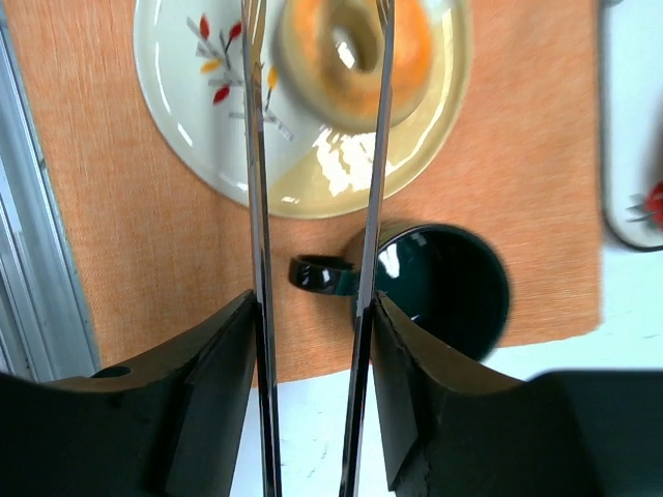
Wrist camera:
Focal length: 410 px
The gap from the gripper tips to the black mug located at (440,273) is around 6.5 inches.
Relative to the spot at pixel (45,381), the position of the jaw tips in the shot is higher.
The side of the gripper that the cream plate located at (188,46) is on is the left.
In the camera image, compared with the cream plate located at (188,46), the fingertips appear lower.
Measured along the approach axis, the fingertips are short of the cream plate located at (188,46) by 6.8 inches.
